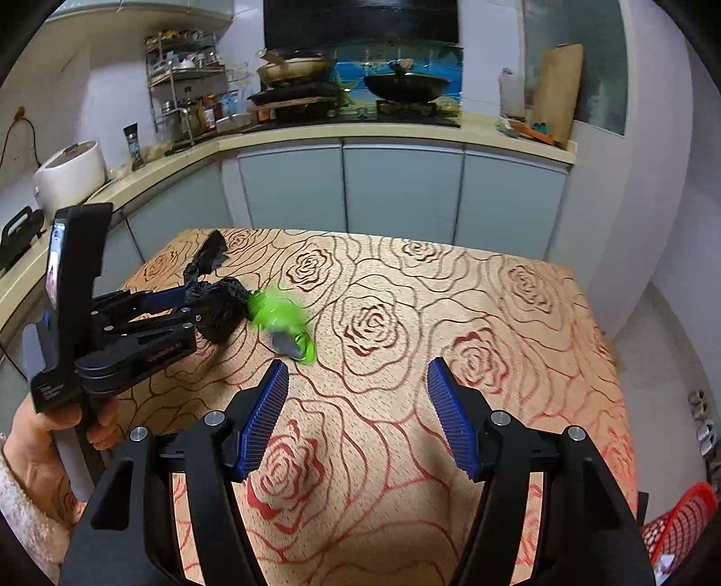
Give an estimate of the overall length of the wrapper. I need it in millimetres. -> 79 mm
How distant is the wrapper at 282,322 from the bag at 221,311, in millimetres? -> 61 mm
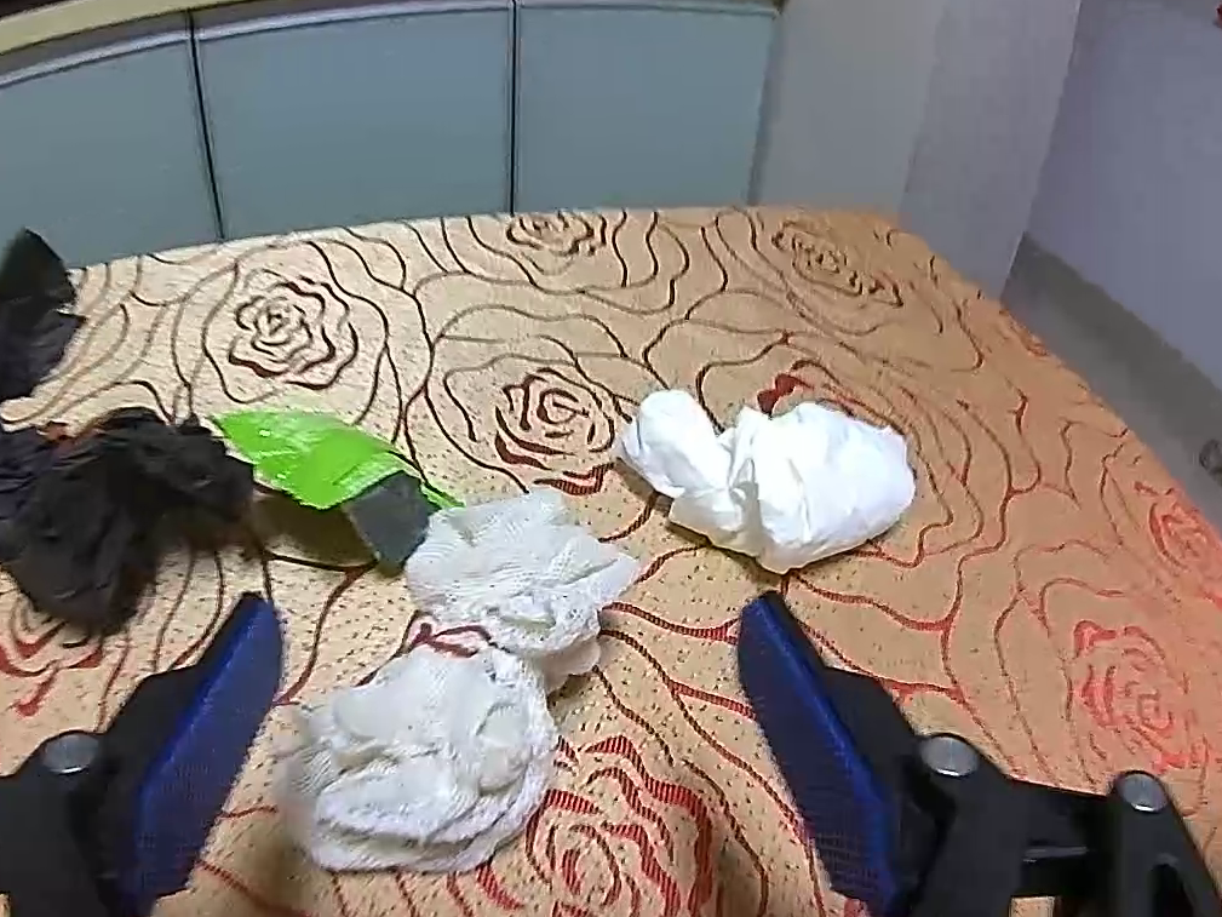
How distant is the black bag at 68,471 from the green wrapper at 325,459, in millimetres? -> 64 mm
